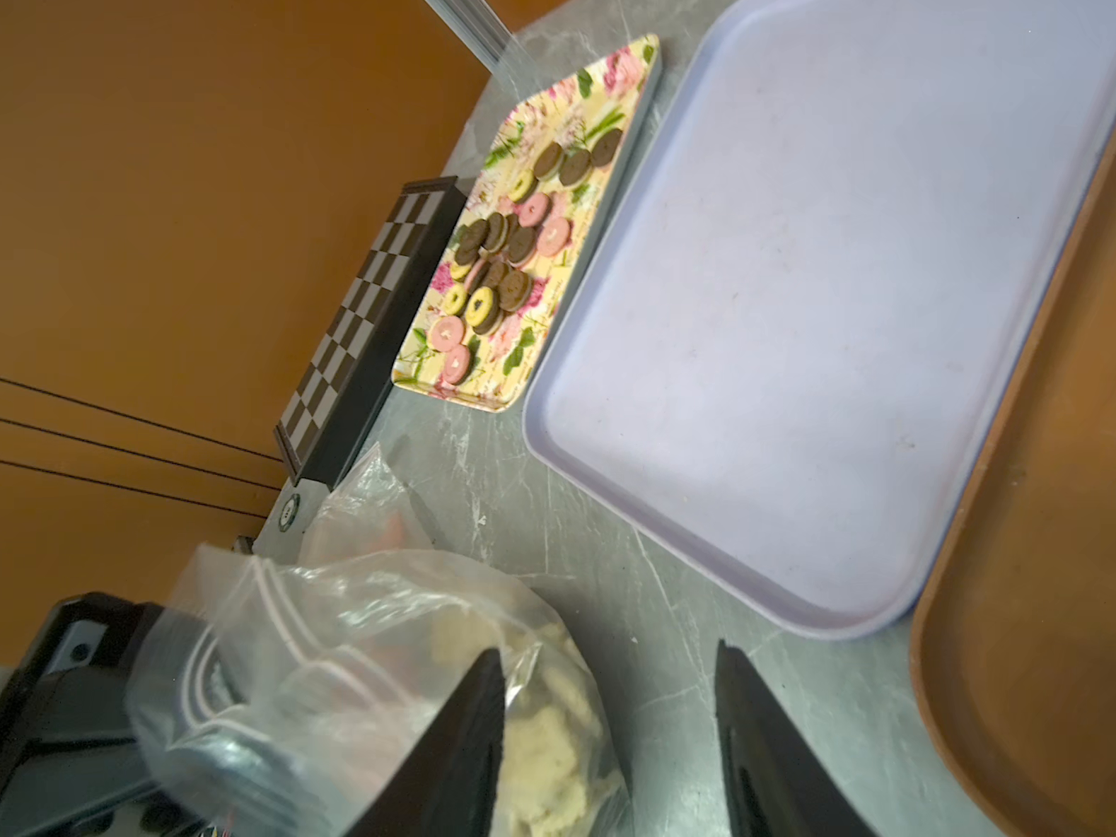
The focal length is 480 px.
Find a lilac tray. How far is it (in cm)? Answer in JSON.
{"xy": [768, 387], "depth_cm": 20.7}
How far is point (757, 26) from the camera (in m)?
0.302
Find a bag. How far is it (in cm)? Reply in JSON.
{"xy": [278, 735], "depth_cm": 14.1}
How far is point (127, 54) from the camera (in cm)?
47.3
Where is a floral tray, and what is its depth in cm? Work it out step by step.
Pixel: (593, 104)
Endpoints: (451, 400), (605, 57)
Apparent size = √((605 - 451)² + (400 - 57)²) = 376 px
Actual size ≈ 29.8 cm
Distance = focal length · actual size / apparent size = 480 · 29.8 / 376 = 38.0 cm
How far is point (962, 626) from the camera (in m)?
0.139
